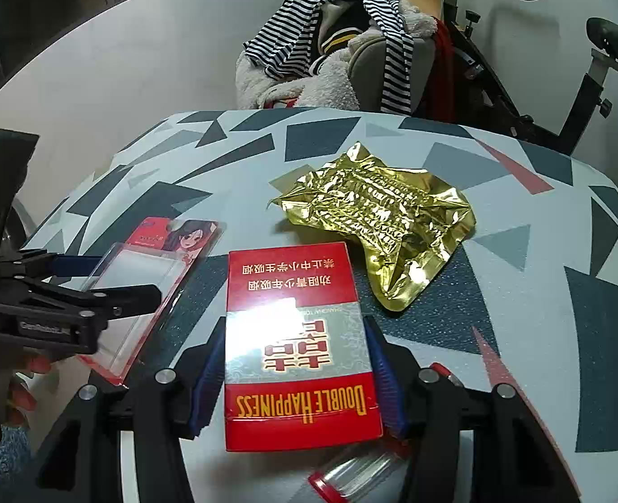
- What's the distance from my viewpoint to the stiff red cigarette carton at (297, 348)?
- 9.9cm
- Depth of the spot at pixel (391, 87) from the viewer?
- 51.8cm
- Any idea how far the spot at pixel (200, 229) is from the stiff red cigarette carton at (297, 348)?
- 15.9cm
